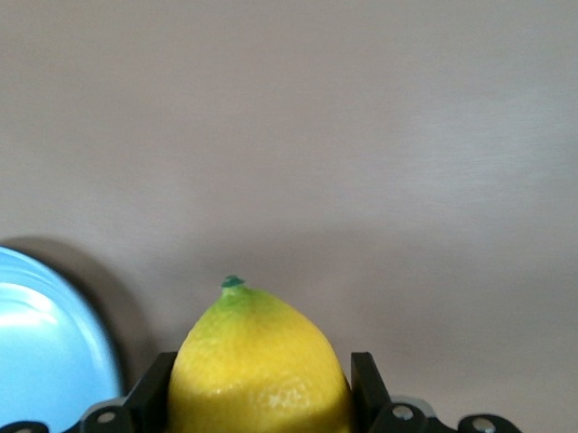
### Check if the spot at pixel (375, 18) is closer to camera than the small oval yellow lemon at (259, 384). Answer yes or no.
No.

### how far away is the spot at pixel (375, 18) from the small oval yellow lemon at (259, 384)
0.21 m.

### By what amount is the spot at pixel (61, 57) deeper than the spot at pixel (556, 421)?
0.04 m.

### how far apart the spot at pixel (61, 57) and the spot at pixel (215, 42)
0.11 m.

### Check: the spot at pixel (527, 57) nearer than 0.47 m to camera? Answer yes or no.
Yes.

### Can you tell how far the spot at pixel (415, 191) is from the camera?
0.24 m.

### What's the camera depth reading for the spot at pixel (384, 107)?
0.24 m.

### Less than 0.1 m between the lens and the spot at pixel (215, 42)? Answer yes or no.
No.

